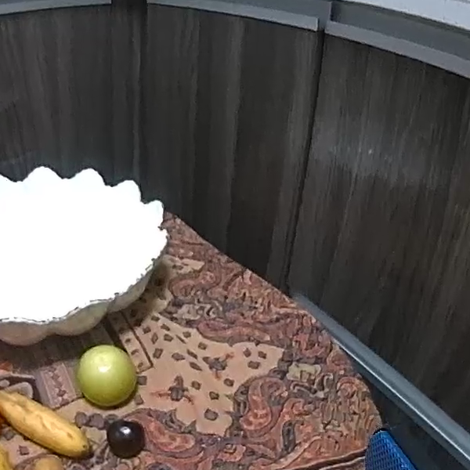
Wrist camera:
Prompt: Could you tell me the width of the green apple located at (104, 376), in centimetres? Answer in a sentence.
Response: The breadth of the green apple located at (104, 376) is about 4.7 cm.

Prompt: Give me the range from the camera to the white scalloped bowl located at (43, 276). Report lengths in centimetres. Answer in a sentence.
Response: The distance between the lens and the white scalloped bowl located at (43, 276) is 51.3 cm.

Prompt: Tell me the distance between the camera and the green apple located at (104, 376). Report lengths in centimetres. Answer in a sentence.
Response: The depth at the green apple located at (104, 376) is 36.6 cm.

